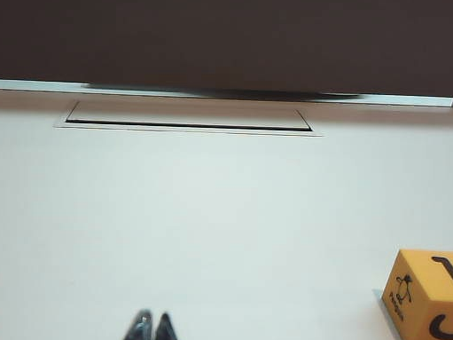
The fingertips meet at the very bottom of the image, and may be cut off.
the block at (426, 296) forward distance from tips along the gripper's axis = 12.6 centimeters
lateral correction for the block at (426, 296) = right
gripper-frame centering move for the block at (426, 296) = 15.9 centimeters to the right, 12.2 centimeters down
